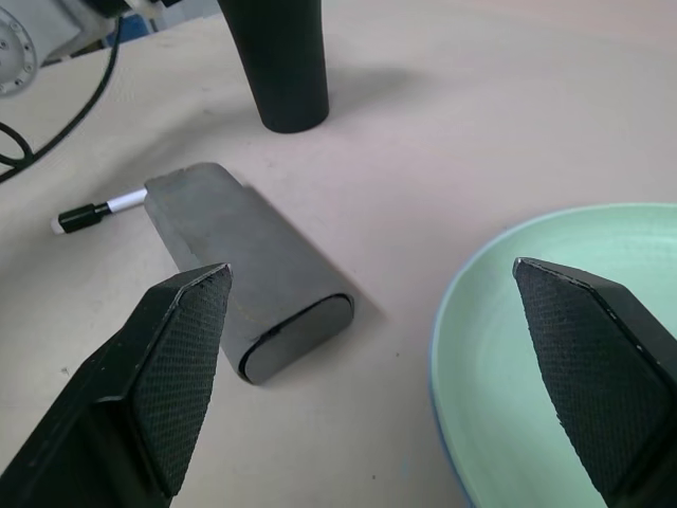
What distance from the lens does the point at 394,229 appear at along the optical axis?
0.251 metres

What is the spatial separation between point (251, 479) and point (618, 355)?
14.4 centimetres

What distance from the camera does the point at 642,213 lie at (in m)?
0.204

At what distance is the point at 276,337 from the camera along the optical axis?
17.7 cm

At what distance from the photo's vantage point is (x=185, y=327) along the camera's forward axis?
75mm

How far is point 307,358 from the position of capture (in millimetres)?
197

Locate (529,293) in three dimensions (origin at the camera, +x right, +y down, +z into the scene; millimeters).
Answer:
(46, 10, 97)

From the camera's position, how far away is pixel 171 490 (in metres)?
0.068

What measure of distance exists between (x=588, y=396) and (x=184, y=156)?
0.350m

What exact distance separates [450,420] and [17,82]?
1.073 ft

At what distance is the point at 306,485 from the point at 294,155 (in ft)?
0.792

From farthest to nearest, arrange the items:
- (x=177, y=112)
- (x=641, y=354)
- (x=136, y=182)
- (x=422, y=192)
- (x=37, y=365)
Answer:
(x=177, y=112), (x=136, y=182), (x=422, y=192), (x=37, y=365), (x=641, y=354)

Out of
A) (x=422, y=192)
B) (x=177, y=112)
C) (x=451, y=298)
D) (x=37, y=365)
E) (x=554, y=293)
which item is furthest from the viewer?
(x=177, y=112)

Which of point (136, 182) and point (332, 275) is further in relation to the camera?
point (136, 182)

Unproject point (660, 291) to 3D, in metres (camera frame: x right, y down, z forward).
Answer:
(0.147, 0.018, 0.185)

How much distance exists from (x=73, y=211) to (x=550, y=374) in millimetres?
314

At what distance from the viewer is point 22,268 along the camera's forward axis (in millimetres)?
286

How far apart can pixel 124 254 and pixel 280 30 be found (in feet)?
0.611

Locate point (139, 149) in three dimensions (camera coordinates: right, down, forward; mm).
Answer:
(-175, -93, 379)

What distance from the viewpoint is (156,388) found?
64mm

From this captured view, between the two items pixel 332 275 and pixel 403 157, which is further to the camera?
pixel 403 157

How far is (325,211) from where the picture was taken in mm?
275

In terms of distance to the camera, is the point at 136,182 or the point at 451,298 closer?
the point at 451,298
